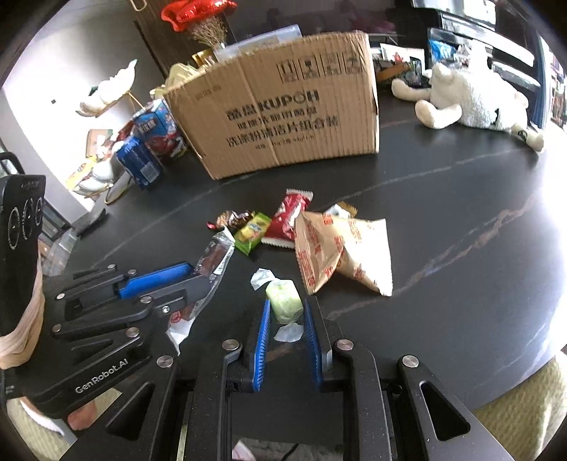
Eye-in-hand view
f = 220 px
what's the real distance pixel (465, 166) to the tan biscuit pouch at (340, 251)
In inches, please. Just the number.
9.1
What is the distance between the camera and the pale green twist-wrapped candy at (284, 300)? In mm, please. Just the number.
122
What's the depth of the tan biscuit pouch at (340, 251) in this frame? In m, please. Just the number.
0.150
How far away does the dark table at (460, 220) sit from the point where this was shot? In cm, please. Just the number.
17.0
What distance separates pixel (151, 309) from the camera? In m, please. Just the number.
0.098
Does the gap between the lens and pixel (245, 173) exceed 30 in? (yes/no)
no
